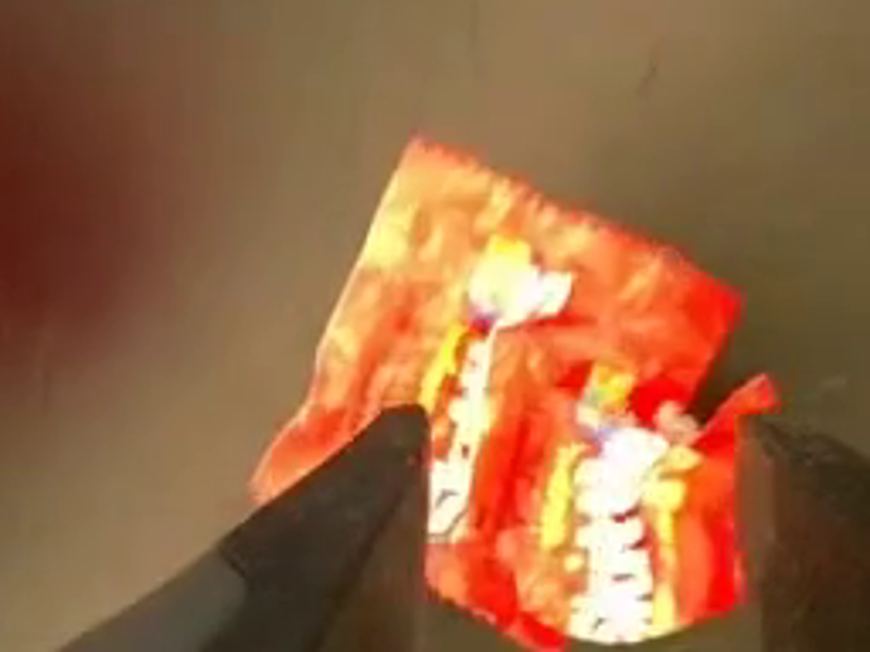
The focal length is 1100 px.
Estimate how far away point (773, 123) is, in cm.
23.6
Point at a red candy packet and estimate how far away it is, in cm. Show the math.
Location: (514, 303)
Edges: (461, 607), (630, 240)
Size in the image = √((630 - 461)² + (607 - 240)²) = 404 px
Physical size ≈ 8.6 cm
Depth = focal length × physical size / size in the image = 1100 × 8.6 / 404 = 23.4 cm
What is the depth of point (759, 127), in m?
0.24
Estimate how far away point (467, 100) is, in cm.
24.1
